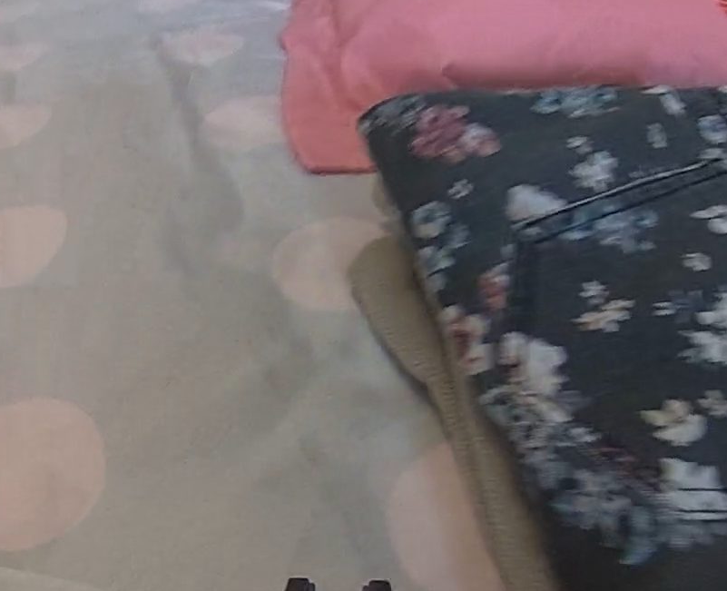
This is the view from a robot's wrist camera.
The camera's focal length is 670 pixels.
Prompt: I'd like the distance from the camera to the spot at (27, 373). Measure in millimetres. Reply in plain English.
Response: The distance between the lens and the spot at (27, 373) is 282 millimetres.

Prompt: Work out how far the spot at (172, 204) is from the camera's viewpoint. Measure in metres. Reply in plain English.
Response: Relative to the camera, the spot at (172, 204) sits at a depth of 0.377 metres.

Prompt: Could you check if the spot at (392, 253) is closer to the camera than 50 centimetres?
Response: yes

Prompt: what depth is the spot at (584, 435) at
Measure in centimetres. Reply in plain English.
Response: In camera coordinates, the spot at (584, 435) has a depth of 17.9 centimetres.

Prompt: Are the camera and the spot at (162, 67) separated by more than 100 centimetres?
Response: no

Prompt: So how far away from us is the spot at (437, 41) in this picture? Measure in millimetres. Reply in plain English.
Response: The spot at (437, 41) appears at a camera distance of 443 millimetres.

